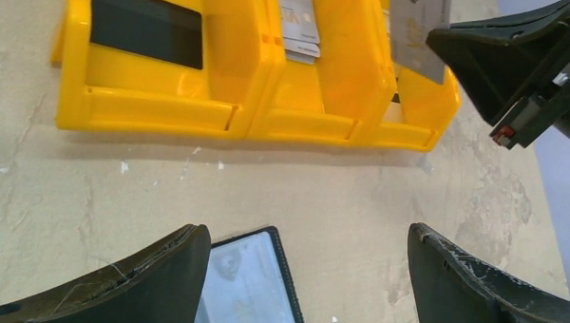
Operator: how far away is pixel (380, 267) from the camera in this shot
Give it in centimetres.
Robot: ~39.7 centimetres
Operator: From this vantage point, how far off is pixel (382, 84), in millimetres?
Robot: ~345 millimetres
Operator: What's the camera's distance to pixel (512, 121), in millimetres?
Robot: ~232 millimetres
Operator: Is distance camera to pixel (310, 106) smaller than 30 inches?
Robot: Yep
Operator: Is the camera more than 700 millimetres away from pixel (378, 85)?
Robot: Nope
